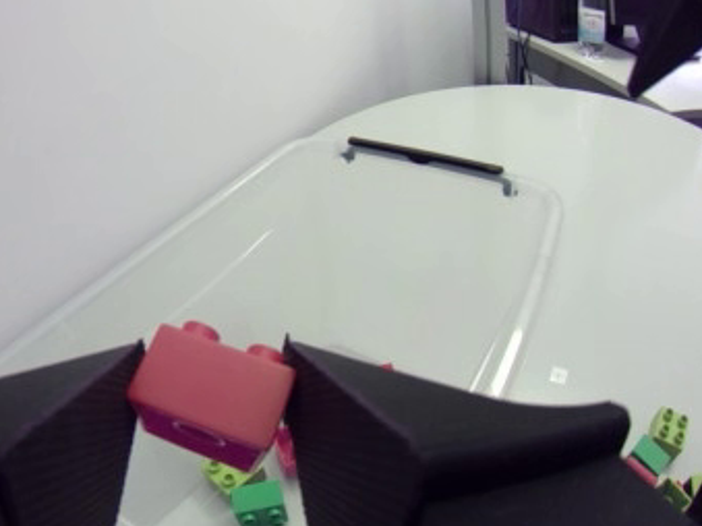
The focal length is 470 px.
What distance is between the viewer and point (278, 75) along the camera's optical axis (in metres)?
0.66

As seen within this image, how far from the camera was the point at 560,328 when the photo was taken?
407 mm

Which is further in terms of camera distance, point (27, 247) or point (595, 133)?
point (595, 133)

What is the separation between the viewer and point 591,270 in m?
0.46

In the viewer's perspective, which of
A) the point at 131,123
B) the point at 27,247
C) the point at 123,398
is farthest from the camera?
the point at 131,123

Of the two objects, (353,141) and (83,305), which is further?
(353,141)

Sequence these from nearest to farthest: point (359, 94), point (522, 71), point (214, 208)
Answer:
point (214, 208) → point (359, 94) → point (522, 71)

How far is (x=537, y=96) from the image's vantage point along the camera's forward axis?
85.4 centimetres

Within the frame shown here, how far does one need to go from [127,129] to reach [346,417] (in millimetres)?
498

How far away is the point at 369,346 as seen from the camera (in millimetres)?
397

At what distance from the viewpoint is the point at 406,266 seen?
0.33 meters

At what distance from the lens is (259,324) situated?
0.32 m

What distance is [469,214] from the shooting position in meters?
0.29

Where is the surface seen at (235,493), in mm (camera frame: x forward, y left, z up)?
(263, 63, -146)

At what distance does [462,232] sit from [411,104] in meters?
0.60

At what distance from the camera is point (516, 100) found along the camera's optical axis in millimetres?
839

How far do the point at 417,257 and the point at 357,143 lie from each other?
8.7 cm

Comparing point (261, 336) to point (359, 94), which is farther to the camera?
point (359, 94)

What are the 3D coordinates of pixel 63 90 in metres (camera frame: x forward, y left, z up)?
(0.380, 0.279, 0.175)

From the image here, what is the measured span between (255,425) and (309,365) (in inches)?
0.72

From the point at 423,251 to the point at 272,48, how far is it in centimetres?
46.2

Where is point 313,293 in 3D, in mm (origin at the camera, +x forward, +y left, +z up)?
(367, 29, -23)

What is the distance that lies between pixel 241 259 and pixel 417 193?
0.391 feet
